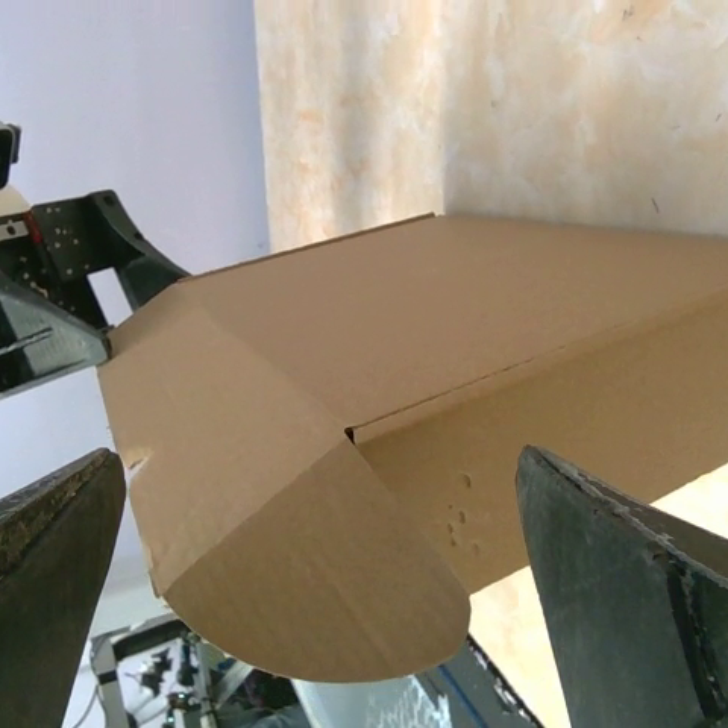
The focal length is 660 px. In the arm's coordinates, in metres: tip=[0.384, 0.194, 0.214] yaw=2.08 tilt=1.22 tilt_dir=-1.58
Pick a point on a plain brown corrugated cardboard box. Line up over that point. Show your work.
Plain brown corrugated cardboard box: pixel (311, 539)
Going straight down, the gripper lands at: (532, 415)
Offset right in the image ~ 0.010 m, ignoring height (the point only appears left of the landing spot because of the viewpoint)
Offset up in the image ~ -0.013 m
Image right, in the arm's axes = (cos(yaw), sin(yaw)) = (cos(2.08), sin(2.08)) = (-0.487, 0.873)
Image up, in the arm's axes = (-sin(yaw), cos(yaw)) = (-0.873, -0.487)
Move = offset right * image right + offset up * image up = 0.010 * (-0.487, 0.873) + (-0.013) * (-0.873, -0.487) = (0.006, 0.015) m
Target = tip + move = (0.384, 0.194) + (0.006, 0.015) = (0.390, 0.209) m
Length of the move = sqrt(0.006**2 + 0.015**2) = 0.016 m
Lined up already (within 0.02 m)? 0.016 < 0.02, so yes
